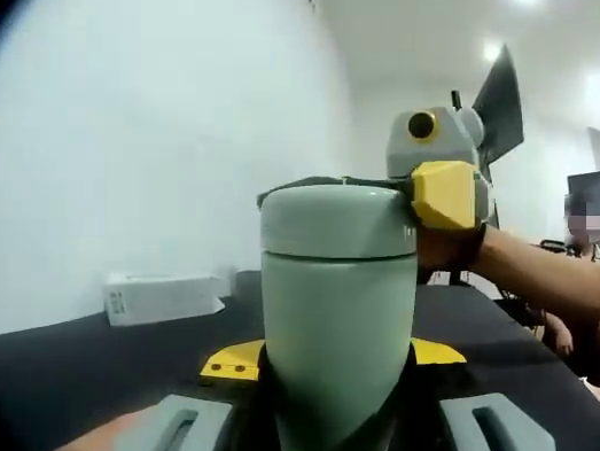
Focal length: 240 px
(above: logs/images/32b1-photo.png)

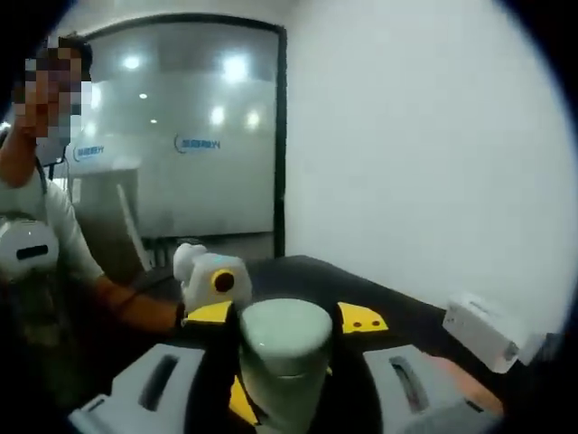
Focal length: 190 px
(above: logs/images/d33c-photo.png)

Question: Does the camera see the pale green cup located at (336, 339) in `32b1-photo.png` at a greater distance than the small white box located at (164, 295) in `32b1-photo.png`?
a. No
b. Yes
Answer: a. No

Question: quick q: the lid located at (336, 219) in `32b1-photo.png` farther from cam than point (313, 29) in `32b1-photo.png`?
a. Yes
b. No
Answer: b. No

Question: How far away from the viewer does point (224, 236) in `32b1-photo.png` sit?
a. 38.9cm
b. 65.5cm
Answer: b. 65.5cm

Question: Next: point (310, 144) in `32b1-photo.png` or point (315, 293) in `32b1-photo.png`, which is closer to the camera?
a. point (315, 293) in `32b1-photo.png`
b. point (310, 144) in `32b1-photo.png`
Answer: a. point (315, 293) in `32b1-photo.png`

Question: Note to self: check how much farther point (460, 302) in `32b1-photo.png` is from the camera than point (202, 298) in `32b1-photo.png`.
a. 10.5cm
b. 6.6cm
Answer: b. 6.6cm

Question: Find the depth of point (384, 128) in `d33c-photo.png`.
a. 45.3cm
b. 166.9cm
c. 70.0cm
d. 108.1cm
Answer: a. 45.3cm

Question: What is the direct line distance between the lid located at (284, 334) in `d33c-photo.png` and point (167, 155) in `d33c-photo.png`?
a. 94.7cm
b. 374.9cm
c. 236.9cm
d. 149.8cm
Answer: a. 94.7cm

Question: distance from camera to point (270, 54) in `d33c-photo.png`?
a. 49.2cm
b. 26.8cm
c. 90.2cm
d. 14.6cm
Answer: c. 90.2cm

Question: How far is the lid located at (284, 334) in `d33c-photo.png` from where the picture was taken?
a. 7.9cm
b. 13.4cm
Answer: a. 7.9cm

